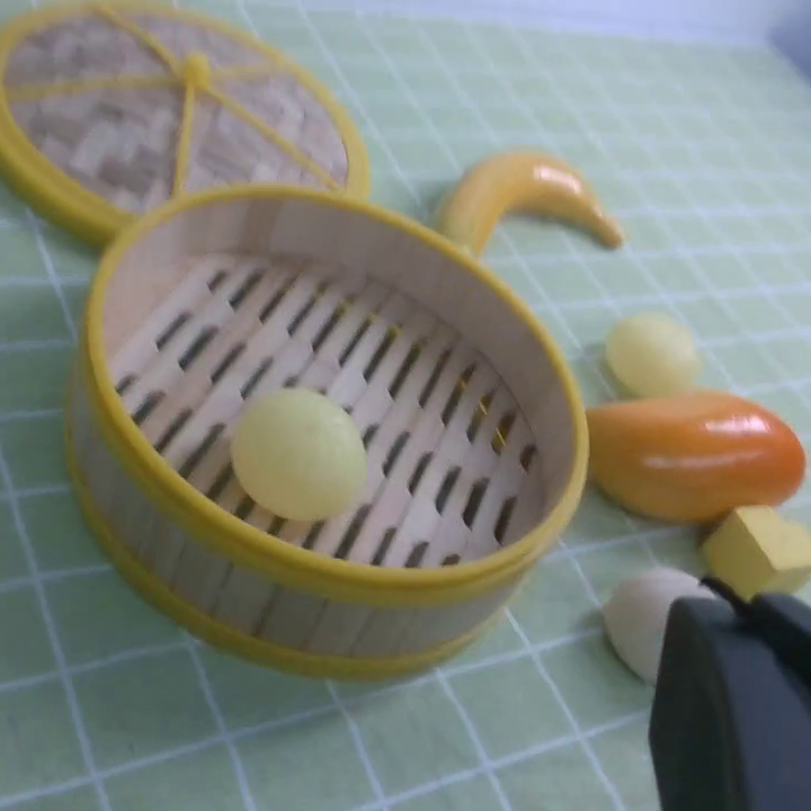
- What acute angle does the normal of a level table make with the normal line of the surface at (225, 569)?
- 87°
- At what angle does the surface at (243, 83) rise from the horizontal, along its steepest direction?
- 12°
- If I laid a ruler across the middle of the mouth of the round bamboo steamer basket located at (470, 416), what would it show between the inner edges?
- 21.5 cm
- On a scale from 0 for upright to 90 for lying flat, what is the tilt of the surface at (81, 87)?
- 78°
